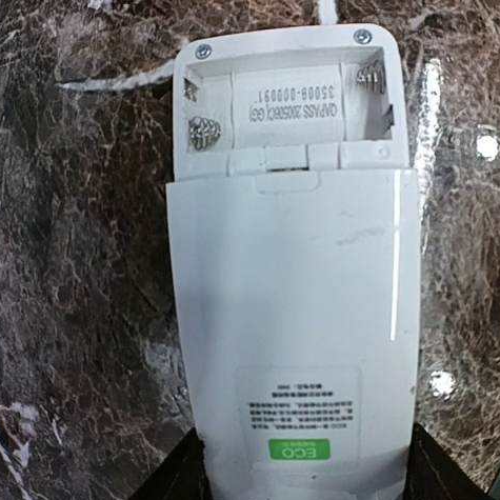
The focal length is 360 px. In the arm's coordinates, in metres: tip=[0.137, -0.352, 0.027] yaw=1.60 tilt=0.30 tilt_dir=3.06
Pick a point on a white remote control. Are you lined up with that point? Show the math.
White remote control: pixel (292, 316)
Where the gripper would land: (307, 445)
Offset right in the image: about -0.004 m
Offset up in the image: about 0.043 m
Image right, in the arm's axes = (cos(yaw), sin(yaw)) = (cos(1.60), sin(1.60)) = (-0.029, 1.000)
Image up, in the arm's axes = (-sin(yaw), cos(yaw)) = (-1.000, -0.029)
Move = offset right * image right + offset up * image up = -0.004 * (-0.029, 1.000) + 0.043 * (-1.000, -0.029) = (-0.043, -0.005) m
Goal = tip + move = (0.137, -0.352) + (-0.043, -0.005) = (0.094, -0.357) m
Distance to move = sqrt((-0.043)^2 + (-0.005)^2) = 0.043 m
Lined up (within 0.02 m)? 0.043 >= 0.02, so no
